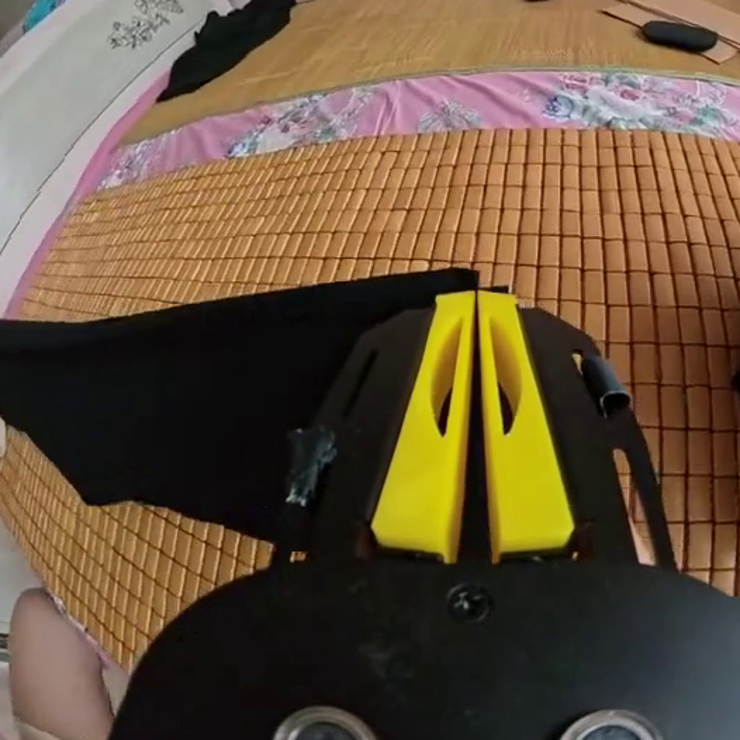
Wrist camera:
The camera sees the surface at 168,245 at a depth of 70.8 centimetres.
From the lens, the surface at 199,262 is about 64.3 centimetres away.
Between the surface at 258,152 and the surface at 608,162, the greater distance from the camera belongs to the surface at 258,152.
From the viewpoint of this photo, the surface at 154,110 is 117.7 centimetres away.
Along the camera's viewing axis, the surface at 182,189 is 78.3 centimetres out.
Relative to the camera, the surface at 687,234 sits at a depth of 32.6 centimetres.
Between the surface at 182,189 and the surface at 258,152, the distance is 20.6 centimetres.
